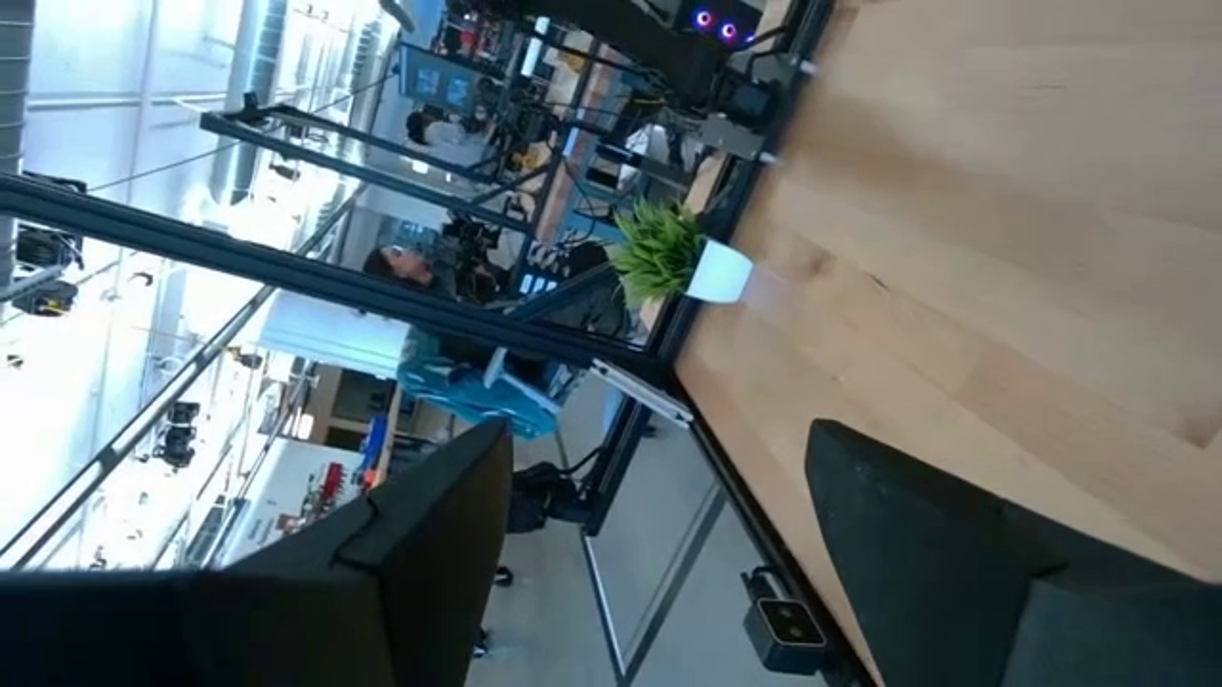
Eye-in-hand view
Does the small green plant at pixel column 655, row 258 have a width larger than 71 mm?
Yes.

Estimate how far from the lens the small green plant at pixel column 655, row 258 is. Give it in millimetres. A rough figure will do.
About 678 mm.

